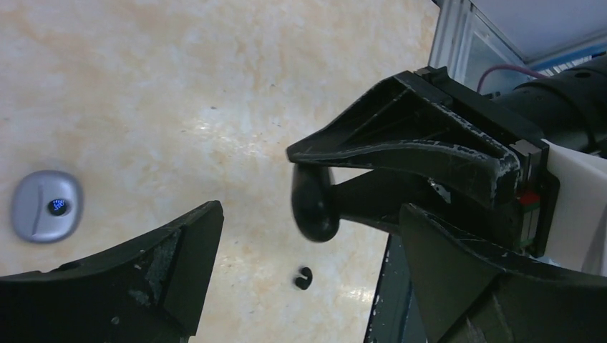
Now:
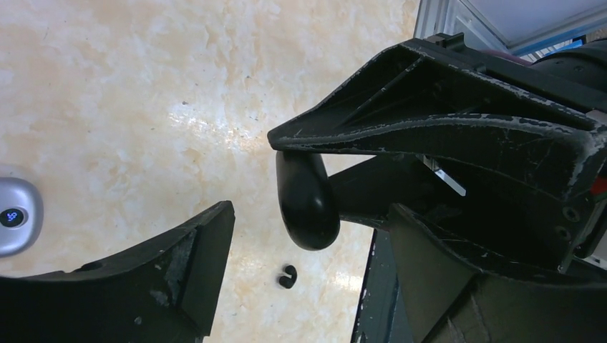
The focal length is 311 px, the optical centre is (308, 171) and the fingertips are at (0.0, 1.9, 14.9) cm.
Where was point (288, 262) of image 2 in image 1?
[304, 264]
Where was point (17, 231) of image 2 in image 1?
[61, 220]
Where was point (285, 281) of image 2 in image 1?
[301, 282]
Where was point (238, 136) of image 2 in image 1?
[262, 141]
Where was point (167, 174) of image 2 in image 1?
[195, 174]
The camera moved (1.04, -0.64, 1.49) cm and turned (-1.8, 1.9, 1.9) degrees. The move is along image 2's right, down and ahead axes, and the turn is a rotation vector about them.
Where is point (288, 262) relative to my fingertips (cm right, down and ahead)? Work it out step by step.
Match in image 1: (304, 264)
Lens distortion: small
Without the rotation = (304, 264) rotated by (1.8, -1.9, -1.9) degrees = (297, 254)
Shift in x = 297 - 288 = 9 px, too small to triangulate
Depth by eye ≈ 38.6 cm
Right of the camera = (x - centre x) * depth / focal length = (288 - 308) * 38.6 / 311 = -2.5 cm
Down from the camera = (y - centre y) * depth / focal length = (262 - 171) * 38.6 / 311 = 11.3 cm
Offset = (right, down, depth) - fingertips = (-2.5, 11.3, 38.6) - (0.0, 1.9, 14.9) = (-2.5, 9.4, 23.7) cm
Is that point where the fingertips would close? no
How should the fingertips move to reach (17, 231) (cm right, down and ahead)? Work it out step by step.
Match in image 1: (61, 220)
Lens distortion: small
Without the rotation = (61, 220) rotated by (1.8, -1.9, -1.9) degrees = (47, 220)
Shift in x = 47 - 17 = 30 px
Pixels from centre = 47 - 308 = -261 px
Depth = (focal length * move right - pixels from centre * move ahead) / shift = (311 * 1.04 - (-261) * 1.49) / 30 = (323.44 - (-388.89)) / 30 = 712.33 / 30 = 23.7 cm
Right of the camera ≈ -22.5 cm
Down from the camera ≈ 4.6 cm
Offset = (right, down, depth) - fingertips = (-22.5, 4.6, 23.7) - (0.0, 1.9, 14.9) = (-22.5, 2.7, 8.8) cm
Is that point where the fingertips would close? no
